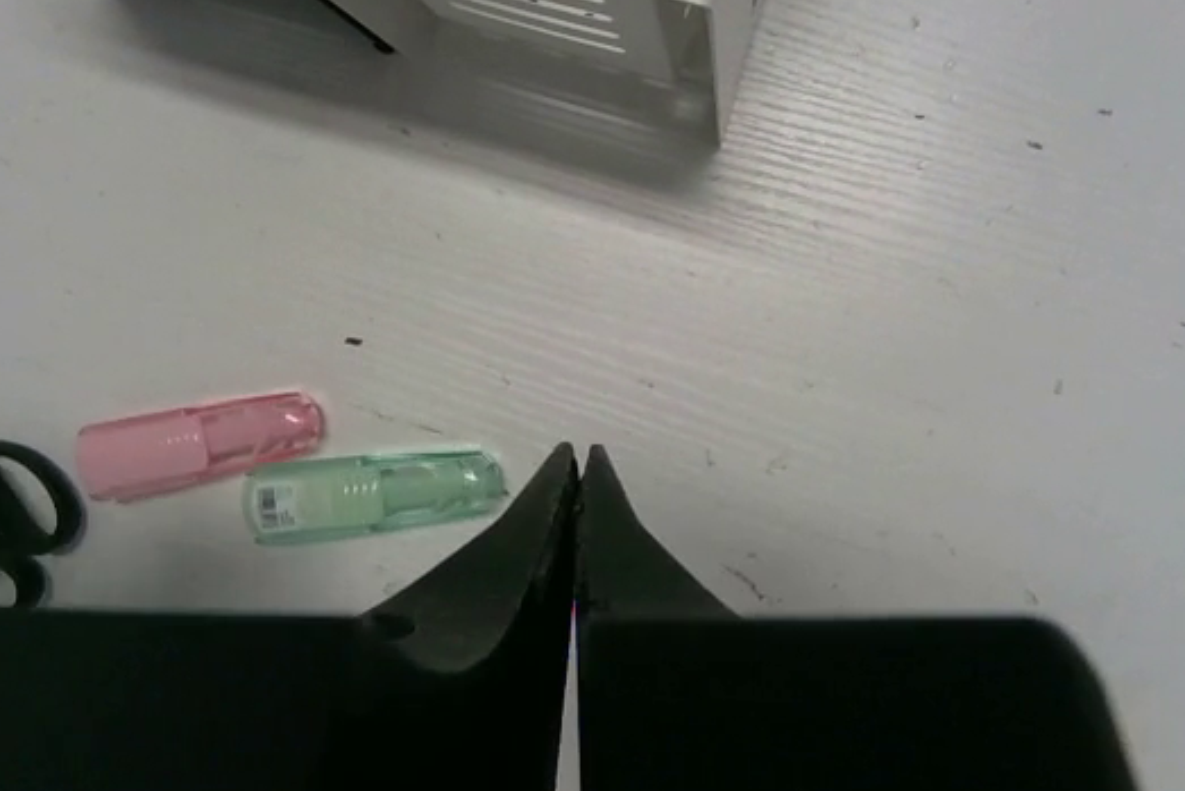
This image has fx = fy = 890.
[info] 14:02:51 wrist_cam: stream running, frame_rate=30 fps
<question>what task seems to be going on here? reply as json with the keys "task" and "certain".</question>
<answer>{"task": "possibly picking up or sorting small items on a table, but nothing is clearly being held", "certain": false}</answer>
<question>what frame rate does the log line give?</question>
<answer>30 fps</answer>
<question>To pick up the translucent mint-green plastic tube near (377, 490), how wide is it across, in centimeters?</question>
<answer>2.6 centimeters</answer>
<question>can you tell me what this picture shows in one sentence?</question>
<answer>a dark two-fingered gripper over a white tabletop with a pink and a green translucent plastic item, part of some black loop handles at the left, and a pale slotted object at the top.</answer>
<question>Before I go further, how long is the translucent mint-green plastic tube near (377, 490), in centimeters?</question>
<answer>8.8 centimeters</answer>
<question>Do you know how wide the translucent pink plastic tube near (198, 445) is, in centimeters?</question>
<answer>2.6 centimeters</answer>
